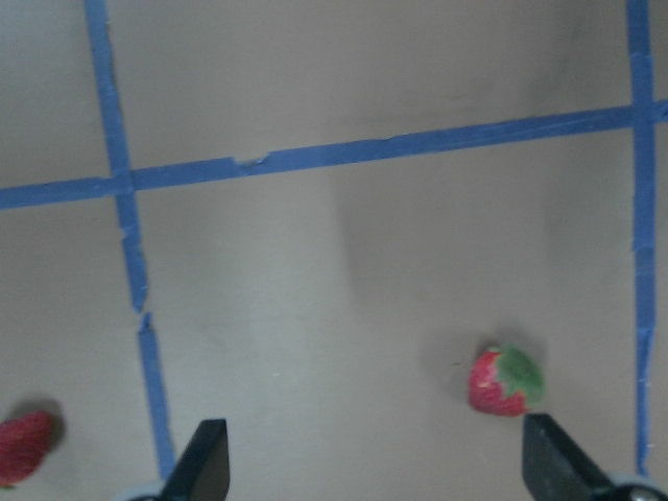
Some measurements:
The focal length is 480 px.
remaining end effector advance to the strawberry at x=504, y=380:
5.4 centimeters
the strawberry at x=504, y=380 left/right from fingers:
right: 6.2 centimeters
